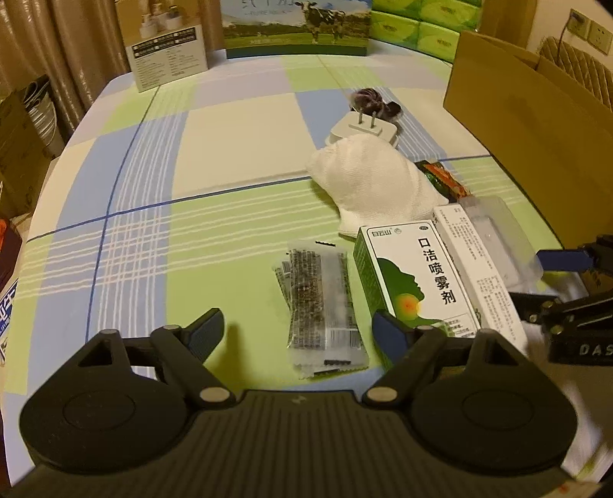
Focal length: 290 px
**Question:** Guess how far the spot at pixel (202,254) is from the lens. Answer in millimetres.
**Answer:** Roughly 206mm.

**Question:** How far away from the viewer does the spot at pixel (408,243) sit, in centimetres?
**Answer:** 17.2cm or so.

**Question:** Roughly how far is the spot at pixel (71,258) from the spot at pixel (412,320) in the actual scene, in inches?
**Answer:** They're about 11.0in apart.

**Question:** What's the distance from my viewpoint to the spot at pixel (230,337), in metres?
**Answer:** The camera is 0.169m from the spot at pixel (230,337).

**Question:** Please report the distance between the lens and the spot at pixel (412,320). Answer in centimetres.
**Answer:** Approximately 14.1cm.

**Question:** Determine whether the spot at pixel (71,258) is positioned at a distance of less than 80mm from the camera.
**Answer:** No.

